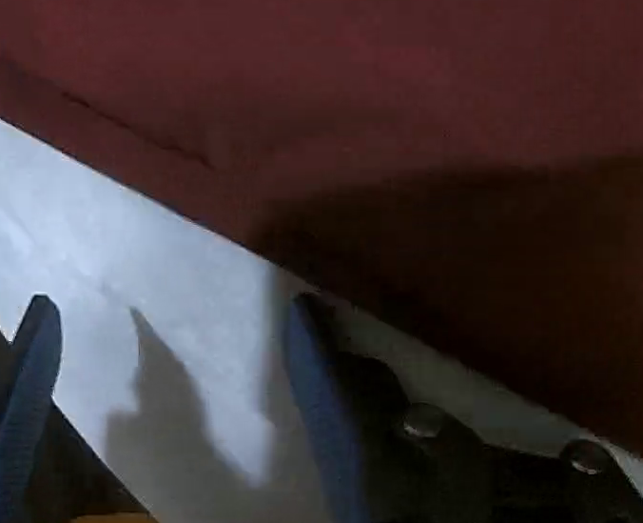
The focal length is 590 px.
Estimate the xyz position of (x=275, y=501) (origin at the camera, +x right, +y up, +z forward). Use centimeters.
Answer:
(-0.9, -6.1, 13.9)

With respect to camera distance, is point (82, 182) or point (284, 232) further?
point (82, 182)

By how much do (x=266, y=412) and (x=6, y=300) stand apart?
12.2 centimetres

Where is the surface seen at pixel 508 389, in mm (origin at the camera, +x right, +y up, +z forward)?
(39, -27, 115)

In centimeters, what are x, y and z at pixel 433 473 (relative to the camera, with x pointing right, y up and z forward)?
(1.8, -3.1, 8.1)

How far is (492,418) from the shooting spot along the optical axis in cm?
11.6

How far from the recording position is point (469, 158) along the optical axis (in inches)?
4.59

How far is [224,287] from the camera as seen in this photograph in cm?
15.3

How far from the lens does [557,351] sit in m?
0.11

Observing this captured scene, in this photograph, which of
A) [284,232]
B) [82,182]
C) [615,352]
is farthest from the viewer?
[82,182]

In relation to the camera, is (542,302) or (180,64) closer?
(542,302)

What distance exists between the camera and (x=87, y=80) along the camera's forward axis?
15.3cm

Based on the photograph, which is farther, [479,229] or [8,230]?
[8,230]

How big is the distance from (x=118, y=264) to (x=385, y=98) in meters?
0.10

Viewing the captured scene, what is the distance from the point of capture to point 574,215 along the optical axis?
4.29 inches

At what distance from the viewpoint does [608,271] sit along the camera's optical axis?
0.348ft

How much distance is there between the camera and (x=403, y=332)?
126 mm

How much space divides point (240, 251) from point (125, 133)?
4.8 centimetres

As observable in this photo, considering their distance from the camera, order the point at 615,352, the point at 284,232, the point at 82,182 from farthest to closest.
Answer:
1. the point at 82,182
2. the point at 284,232
3. the point at 615,352

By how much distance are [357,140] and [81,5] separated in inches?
3.81

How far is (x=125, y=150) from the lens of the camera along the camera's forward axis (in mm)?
156

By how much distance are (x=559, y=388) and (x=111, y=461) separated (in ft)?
0.42
